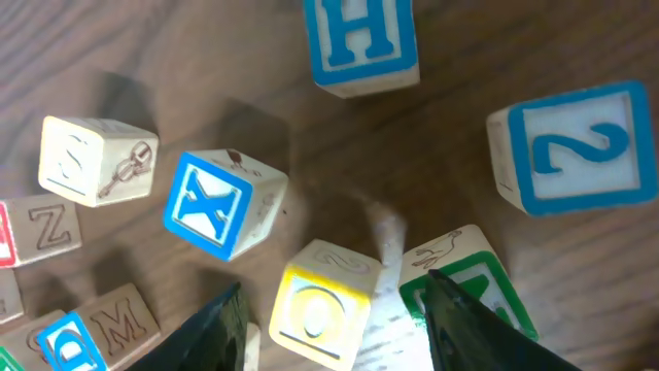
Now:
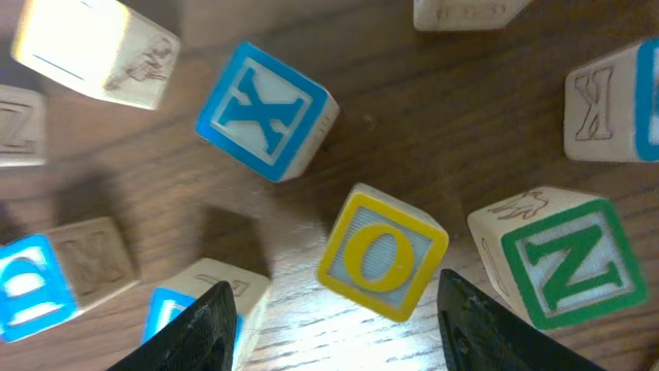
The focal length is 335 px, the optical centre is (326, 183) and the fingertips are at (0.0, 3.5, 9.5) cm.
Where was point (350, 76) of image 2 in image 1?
[293, 148]
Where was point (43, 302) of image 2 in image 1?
[84, 363]
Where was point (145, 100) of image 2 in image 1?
[137, 191]
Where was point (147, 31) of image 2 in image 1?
[124, 143]
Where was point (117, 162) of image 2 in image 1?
[131, 239]
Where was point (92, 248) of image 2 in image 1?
[118, 314]
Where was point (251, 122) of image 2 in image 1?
[200, 214]
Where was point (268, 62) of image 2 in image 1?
[203, 165]
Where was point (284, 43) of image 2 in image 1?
[236, 128]
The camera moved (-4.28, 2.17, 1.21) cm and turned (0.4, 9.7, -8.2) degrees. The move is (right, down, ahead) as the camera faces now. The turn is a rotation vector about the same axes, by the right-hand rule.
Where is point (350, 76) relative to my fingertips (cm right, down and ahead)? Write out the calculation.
In image 1: (293, 148)
Lens distortion: small
Corrected for the turn = (293, 148) rotated by (-0.4, -9.7, 8.2) degrees = (240, 141)
Disparity in x = 240 − 350 = -110 px
Pixels from centre = 240 − 326 = -86 px
Depth = (focal length × move right − pixels from centre × move ahead) ÷ disparity = (335 × (-4.28) − (-86) × 1.21) ÷ (-110) = (-1433.8 − (-104.06)) ÷ (-110) = -1329.74 ÷ (-110) = 12.1 cm
Right of the camera = (x − centre x) × depth ÷ focal length = (350 − 326) × 12.1 ÷ 335 = 0.9 cm
Down from the camera = (y − centre y) × depth ÷ focal length = (76 − 183) × 12.1 ÷ 335 = -3.9 cm
From the fingertips = (right, down, depth) − fingertips = (0.9, -3.9, 12.1) − (0.0, 3.5, 9.5) = (0.9, -7.4, 2.6) cm
Between the fingers? no
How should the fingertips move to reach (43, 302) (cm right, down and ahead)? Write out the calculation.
In image 1: (84, 363)
Lens distortion: small
Corrected for the turn = (84, 363) rotated by (-0.4, -9.7, 8.2) degrees = (-46, 349)
Disparity in x = -46 − 43 = -89 px
Pixels from centre = -46 − 326 = -372 px
Depth = (focal length × move right − pixels from centre × move ahead) ÷ disparity = (335 × (-4.28) − (-372) × 1.21) ÷ (-89) = (-1433.8 − (-450.12)) ÷ (-89) = -983.68 ÷ (-89) = 11.1 cm
Right of the camera = (x − centre x) × depth ÷ focal length = (43 − 326) × 11.1 ÷ 335 = -9.4 cm
Down from the camera = (y − centre y) × depth ÷ focal length = (302 − 183) × 11.1 ÷ 335 = 3.9 cm
From the fingertips = (right, down, depth) − fingertips = (-9.4, 3.9, 11.1) − (0.0, 3.5, 9.5) = (-9.4, 0.4, 1.6) cm
Between the fingers? no
